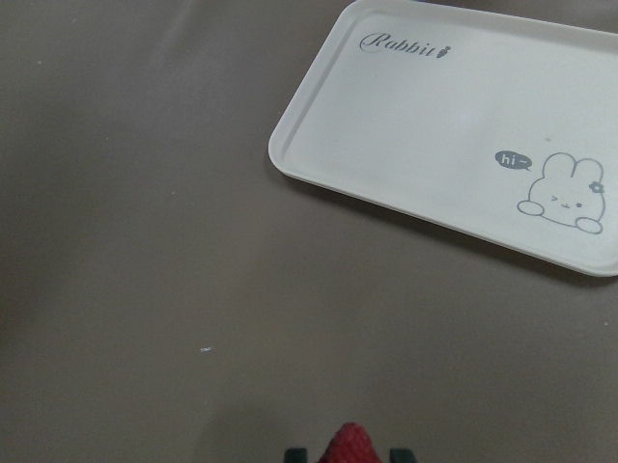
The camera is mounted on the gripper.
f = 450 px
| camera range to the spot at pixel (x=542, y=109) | 14.9 in. |
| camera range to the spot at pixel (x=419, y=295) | 13.3 in. |
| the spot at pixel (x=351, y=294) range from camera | 13.7 in. |
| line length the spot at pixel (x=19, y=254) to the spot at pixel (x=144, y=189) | 5.4 in. |
